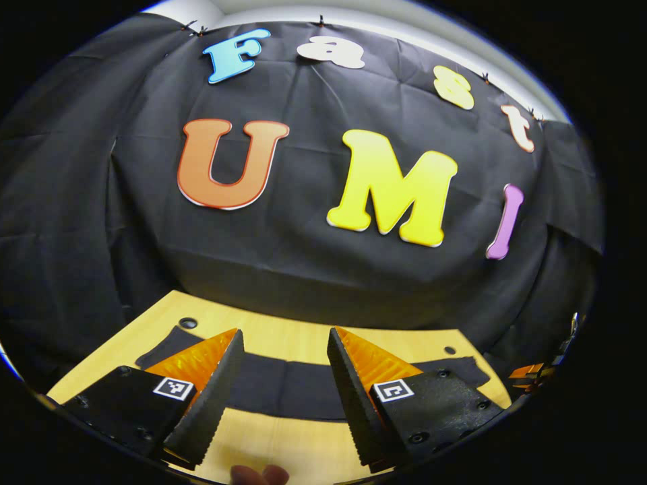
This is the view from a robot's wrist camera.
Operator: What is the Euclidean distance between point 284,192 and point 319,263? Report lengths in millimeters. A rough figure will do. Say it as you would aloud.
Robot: Two hundred fourteen millimetres
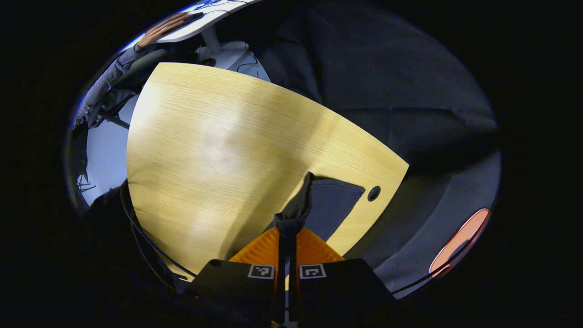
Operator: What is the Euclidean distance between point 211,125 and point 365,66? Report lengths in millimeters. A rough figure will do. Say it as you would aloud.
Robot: Five hundred ninety millimetres
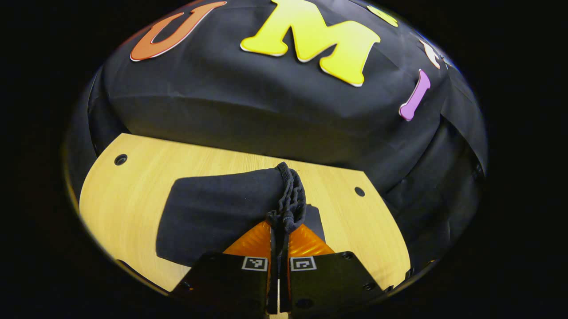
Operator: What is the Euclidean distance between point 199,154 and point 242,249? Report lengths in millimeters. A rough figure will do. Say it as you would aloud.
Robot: Four hundred sixteen millimetres
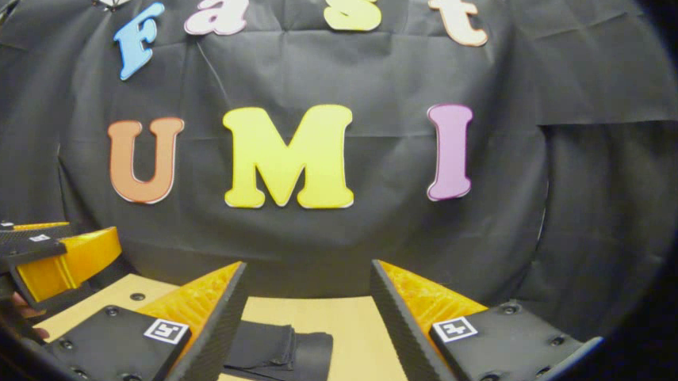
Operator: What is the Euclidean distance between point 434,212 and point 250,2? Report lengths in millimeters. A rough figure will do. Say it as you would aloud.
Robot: One thousand twenty-six millimetres
